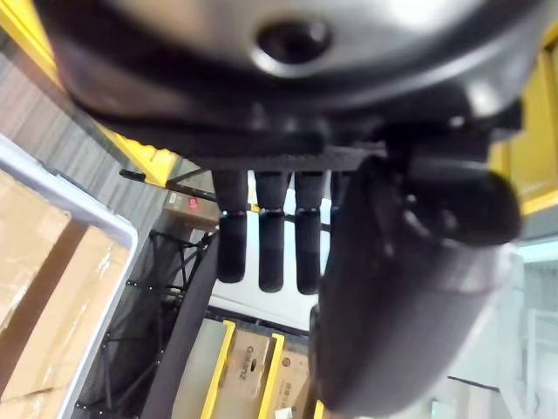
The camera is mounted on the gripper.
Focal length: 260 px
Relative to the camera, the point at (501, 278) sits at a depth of 0.040 meters.
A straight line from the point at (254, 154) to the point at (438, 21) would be 0.040 meters long.
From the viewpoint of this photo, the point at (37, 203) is 0.318 meters away.
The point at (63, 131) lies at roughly 0.905 meters from the camera.
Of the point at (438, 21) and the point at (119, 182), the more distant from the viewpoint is the point at (119, 182).
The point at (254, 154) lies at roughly 0.060 meters from the camera.
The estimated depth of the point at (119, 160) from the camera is 1.228 meters.
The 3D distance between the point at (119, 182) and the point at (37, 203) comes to 1.110 meters.
